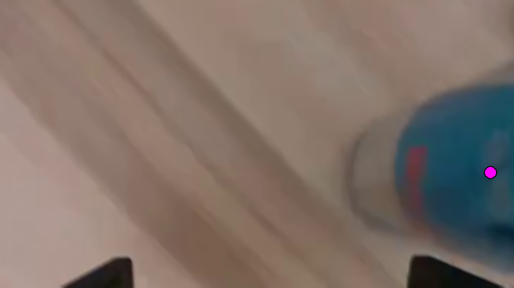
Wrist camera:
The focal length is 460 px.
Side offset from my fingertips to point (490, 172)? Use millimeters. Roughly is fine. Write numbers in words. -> Right forty-eight millimetres
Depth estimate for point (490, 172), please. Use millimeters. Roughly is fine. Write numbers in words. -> One hundred three millimetres
